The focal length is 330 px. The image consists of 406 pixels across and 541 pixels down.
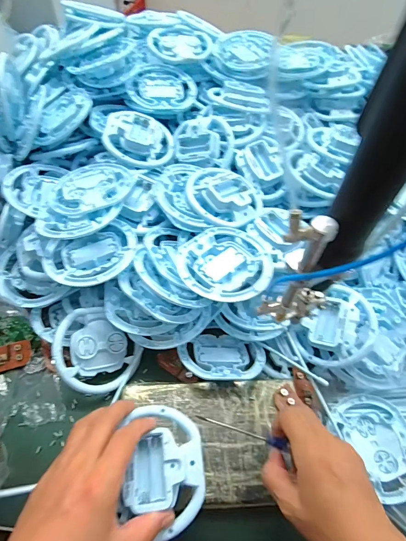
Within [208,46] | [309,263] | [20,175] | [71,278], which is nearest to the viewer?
[309,263]

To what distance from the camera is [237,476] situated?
0.341 meters

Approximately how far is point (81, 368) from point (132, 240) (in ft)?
0.521

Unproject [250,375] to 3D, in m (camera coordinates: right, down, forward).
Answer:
(0.054, 0.121, 0.383)

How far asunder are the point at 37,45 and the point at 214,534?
0.727m

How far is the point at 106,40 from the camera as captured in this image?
1.643ft

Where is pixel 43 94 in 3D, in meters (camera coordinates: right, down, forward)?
(-0.239, -0.264, 0.501)

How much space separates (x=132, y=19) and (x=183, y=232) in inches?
17.64

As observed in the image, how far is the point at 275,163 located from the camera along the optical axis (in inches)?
18.77

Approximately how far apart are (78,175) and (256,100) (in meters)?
0.279

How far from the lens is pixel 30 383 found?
0.400 meters

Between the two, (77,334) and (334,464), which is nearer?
(334,464)

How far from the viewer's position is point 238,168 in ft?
1.560

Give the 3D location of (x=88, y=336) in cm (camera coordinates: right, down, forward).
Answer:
(-13.4, 7.7, 38.9)

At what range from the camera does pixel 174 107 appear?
514 millimetres

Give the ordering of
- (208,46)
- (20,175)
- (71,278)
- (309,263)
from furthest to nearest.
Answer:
(208,46)
(20,175)
(71,278)
(309,263)

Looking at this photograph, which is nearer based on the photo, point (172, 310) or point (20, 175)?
point (172, 310)

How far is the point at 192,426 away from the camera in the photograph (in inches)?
12.47

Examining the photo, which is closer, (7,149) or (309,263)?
(309,263)

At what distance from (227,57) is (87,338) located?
47.5 cm

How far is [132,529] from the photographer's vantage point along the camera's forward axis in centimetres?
25.0

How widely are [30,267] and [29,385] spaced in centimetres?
14.2

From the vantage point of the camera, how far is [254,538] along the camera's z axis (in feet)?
1.061
